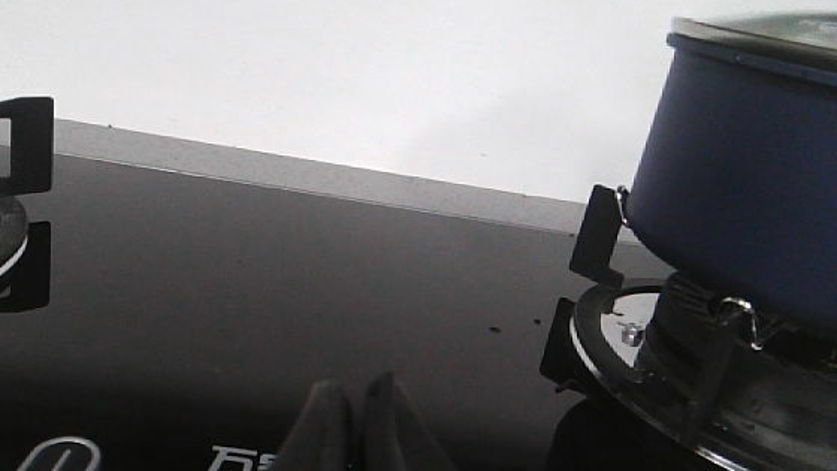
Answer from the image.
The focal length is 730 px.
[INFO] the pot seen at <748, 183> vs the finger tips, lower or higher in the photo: Higher.
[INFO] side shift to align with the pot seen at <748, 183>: 5.4 in right.
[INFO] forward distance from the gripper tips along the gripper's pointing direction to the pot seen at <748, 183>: 5.7 in.
